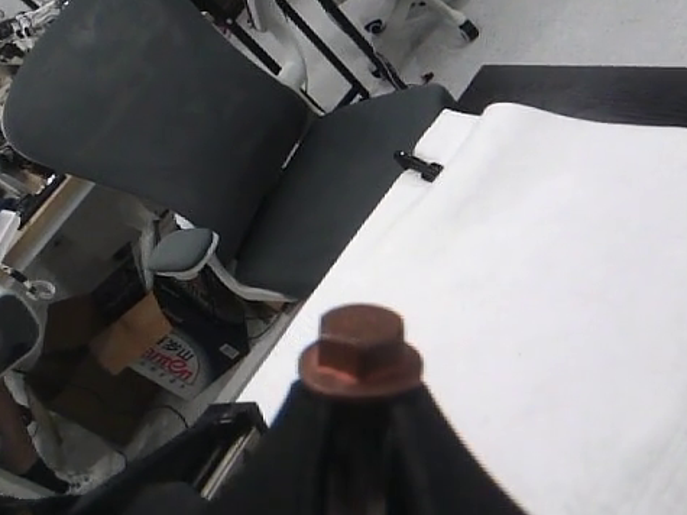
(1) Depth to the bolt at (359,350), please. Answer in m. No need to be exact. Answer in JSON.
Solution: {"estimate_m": 0.11}
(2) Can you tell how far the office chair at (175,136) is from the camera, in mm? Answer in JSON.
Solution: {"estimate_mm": 1474}
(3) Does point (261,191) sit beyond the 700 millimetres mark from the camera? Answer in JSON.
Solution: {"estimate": true}
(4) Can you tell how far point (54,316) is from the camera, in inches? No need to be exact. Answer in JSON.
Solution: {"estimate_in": 80}
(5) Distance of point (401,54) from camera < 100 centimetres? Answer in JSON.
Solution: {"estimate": false}
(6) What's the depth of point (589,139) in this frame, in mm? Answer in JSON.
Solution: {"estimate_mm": 603}
